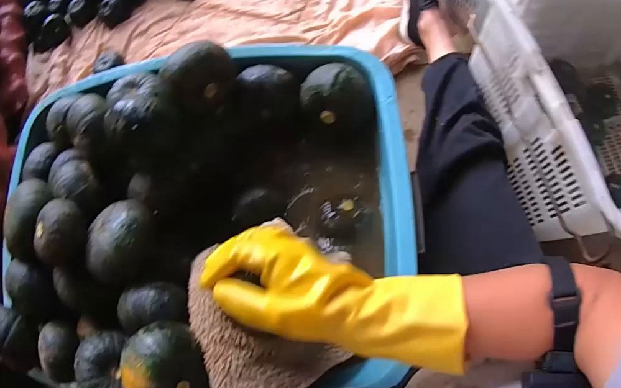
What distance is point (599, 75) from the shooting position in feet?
2.54

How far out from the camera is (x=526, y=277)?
25.9 cm

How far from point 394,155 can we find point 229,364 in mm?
296

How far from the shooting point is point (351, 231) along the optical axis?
1.679 ft

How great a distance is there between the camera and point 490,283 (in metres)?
0.27

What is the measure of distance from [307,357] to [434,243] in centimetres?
25.3

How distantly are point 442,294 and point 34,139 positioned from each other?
620 millimetres

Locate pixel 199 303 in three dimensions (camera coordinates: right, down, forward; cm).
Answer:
(-10.8, 10.3, 34.4)

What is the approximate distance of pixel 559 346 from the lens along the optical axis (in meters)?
0.24

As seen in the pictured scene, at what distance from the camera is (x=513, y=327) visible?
0.24 meters

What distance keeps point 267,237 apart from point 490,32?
1.631ft

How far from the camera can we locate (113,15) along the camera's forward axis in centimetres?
90.6

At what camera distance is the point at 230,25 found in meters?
0.87

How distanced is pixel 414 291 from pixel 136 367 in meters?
0.26

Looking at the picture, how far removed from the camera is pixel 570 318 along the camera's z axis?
9.23 inches

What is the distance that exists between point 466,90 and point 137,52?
80.2 cm

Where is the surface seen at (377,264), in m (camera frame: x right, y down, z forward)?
(0.090, 0.095, 0.506)

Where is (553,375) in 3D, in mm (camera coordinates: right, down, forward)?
(191, 143, 232)
